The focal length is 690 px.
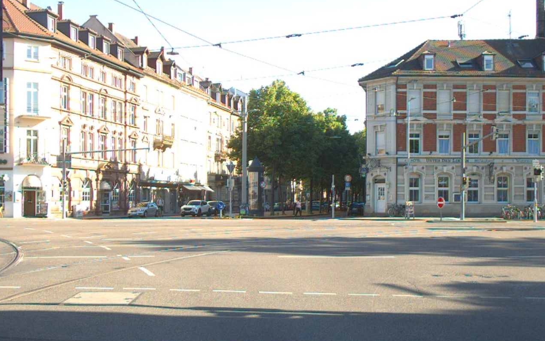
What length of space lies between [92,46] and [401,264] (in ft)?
195

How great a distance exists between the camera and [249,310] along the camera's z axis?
29.4 feet

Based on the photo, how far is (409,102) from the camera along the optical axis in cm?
5871

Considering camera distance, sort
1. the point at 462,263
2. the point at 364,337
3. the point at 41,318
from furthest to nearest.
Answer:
the point at 462,263, the point at 41,318, the point at 364,337

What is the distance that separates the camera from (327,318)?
8520 mm

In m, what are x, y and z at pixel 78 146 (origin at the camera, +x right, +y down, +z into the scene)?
(-17.77, -2.14, 63.24)

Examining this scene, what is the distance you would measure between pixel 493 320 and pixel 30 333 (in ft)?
18.1

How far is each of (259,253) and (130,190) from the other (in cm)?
5842

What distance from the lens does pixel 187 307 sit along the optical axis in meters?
9.10

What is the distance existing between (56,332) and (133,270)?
19.7 ft

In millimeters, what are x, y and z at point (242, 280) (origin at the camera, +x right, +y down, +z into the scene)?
(-515, 1814, 11933)

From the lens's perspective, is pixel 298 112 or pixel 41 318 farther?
pixel 298 112

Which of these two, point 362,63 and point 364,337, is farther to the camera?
point 362,63

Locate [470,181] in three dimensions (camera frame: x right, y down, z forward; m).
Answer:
(15.03, 0.82, 53.24)

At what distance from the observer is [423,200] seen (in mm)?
58271

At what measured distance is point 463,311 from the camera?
9.36m

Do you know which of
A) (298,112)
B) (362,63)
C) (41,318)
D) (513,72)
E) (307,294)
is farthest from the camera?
(298,112)

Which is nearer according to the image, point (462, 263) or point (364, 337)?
point (364, 337)

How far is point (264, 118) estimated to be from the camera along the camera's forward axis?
6779 cm

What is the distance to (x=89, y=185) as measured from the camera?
66.2m

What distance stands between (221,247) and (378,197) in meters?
42.2

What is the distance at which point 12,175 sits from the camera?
185ft

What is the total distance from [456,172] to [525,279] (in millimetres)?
46773
